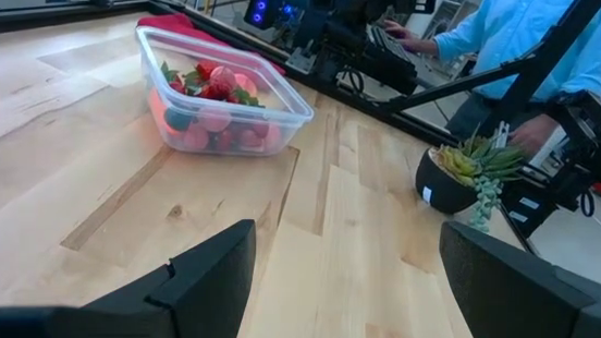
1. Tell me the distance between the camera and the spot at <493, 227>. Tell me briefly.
Approximately 54.4 cm.
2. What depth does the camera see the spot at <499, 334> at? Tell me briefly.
About 7.6 cm from the camera.
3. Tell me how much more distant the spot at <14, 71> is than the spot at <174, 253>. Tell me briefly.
9.9 cm more distance.
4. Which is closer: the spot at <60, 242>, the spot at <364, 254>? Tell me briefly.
The spot at <60, 242>.
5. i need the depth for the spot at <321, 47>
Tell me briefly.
Approximately 69.7 cm.
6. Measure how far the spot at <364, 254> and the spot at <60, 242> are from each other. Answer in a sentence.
My estimate is 25.5 cm.
